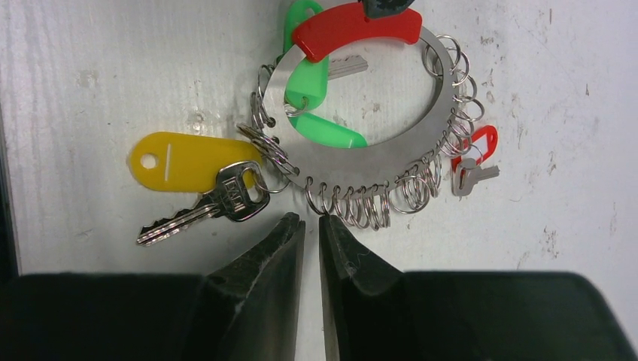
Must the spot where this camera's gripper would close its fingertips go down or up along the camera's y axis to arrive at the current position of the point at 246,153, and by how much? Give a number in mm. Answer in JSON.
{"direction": "up", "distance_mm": 29}

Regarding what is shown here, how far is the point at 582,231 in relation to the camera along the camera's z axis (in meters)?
0.32

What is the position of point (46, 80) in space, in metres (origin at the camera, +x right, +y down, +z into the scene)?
(-0.087, -0.032, 0.104)

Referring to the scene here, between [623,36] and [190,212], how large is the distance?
0.47m

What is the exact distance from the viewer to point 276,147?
13.7cm

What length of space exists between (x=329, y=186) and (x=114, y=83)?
9.4cm

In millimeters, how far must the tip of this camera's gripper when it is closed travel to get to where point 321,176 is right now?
21

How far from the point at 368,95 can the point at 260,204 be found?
0.08m

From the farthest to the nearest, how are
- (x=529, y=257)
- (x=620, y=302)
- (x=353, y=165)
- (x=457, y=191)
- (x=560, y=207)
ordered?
(x=620, y=302) → (x=560, y=207) → (x=529, y=257) → (x=457, y=191) → (x=353, y=165)

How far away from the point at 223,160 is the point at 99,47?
57 millimetres

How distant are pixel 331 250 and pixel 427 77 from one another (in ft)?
0.46

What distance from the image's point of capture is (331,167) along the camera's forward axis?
153 mm

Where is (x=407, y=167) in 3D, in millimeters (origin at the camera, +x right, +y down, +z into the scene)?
(49, -7, 178)

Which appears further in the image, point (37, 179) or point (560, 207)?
point (560, 207)

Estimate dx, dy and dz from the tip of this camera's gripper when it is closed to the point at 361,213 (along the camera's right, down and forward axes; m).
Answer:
(0.026, -0.001, 0.020)

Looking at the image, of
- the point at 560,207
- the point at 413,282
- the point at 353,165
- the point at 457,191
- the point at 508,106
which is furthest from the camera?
the point at 560,207

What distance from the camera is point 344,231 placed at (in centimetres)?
11.4

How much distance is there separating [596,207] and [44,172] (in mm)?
440

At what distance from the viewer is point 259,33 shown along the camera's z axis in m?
0.14

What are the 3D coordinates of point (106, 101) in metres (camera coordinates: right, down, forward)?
(-0.073, -0.027, 0.112)

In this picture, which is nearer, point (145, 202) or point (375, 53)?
point (145, 202)

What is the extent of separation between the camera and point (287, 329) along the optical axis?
0.390 ft

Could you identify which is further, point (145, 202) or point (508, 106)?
point (508, 106)

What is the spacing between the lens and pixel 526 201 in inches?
10.24

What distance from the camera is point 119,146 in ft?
0.38

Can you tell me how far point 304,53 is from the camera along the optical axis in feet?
0.46

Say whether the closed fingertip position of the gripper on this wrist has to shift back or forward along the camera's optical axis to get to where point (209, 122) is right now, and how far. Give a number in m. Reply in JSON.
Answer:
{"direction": "back", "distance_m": 0.019}
